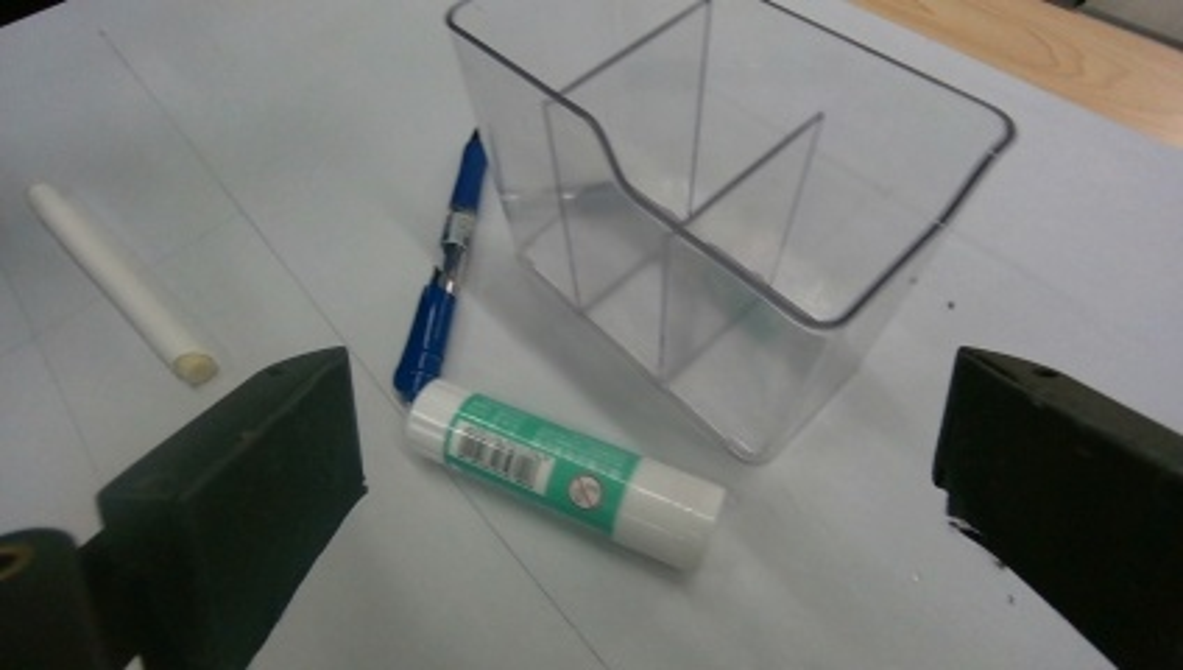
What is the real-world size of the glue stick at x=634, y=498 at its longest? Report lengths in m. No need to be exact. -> around 0.10 m
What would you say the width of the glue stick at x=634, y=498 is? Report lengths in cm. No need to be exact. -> roughly 2 cm
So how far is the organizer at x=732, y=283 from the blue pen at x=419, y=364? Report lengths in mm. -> It's about 124 mm.
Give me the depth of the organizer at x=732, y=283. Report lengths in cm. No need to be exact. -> It's roughly 13 cm from the lens.
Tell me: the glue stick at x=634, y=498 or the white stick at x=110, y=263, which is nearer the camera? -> The glue stick is the nearer one.
